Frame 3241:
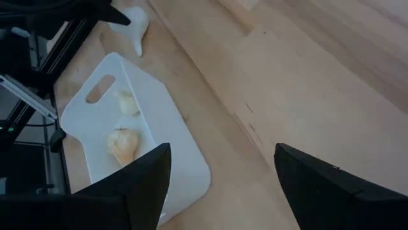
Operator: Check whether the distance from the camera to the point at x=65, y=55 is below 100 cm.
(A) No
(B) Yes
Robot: (B)
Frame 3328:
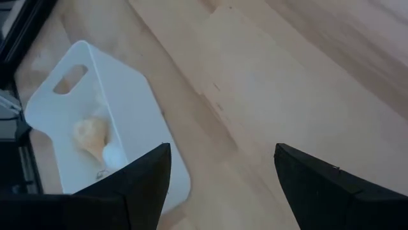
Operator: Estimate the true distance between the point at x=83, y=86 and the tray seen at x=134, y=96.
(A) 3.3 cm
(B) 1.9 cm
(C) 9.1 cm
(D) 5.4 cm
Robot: (C)
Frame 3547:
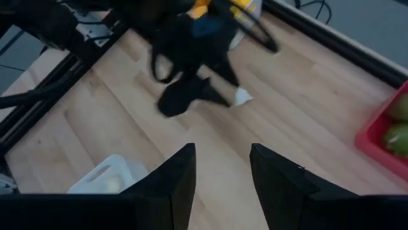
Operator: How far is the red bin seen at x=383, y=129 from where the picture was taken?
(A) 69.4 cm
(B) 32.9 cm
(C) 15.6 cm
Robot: (B)
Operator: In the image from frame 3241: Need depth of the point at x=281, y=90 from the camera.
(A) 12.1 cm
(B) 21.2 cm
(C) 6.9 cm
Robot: (B)
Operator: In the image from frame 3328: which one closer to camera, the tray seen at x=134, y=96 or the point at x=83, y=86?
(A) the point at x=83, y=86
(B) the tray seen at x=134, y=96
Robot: (B)
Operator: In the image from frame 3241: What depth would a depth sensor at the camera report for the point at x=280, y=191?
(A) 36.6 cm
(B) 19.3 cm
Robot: (B)
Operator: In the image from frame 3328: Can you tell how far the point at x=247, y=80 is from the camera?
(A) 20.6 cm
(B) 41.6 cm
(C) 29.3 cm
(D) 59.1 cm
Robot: (A)
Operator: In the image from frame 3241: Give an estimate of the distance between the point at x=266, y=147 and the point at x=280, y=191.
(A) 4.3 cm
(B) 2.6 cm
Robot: (A)
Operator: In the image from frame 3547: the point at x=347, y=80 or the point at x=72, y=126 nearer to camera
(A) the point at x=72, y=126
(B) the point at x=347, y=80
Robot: (B)
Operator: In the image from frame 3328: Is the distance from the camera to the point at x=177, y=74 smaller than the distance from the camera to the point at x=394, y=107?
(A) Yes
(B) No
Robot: (B)
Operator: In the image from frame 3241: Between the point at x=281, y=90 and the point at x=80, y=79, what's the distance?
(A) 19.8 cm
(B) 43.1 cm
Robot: (B)
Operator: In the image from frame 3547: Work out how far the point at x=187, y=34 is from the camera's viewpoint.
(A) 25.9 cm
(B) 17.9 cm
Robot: (A)
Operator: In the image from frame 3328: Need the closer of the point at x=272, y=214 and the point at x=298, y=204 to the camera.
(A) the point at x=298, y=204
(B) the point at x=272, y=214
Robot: (A)
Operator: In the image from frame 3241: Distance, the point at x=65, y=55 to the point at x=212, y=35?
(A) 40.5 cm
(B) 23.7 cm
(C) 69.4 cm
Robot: (A)
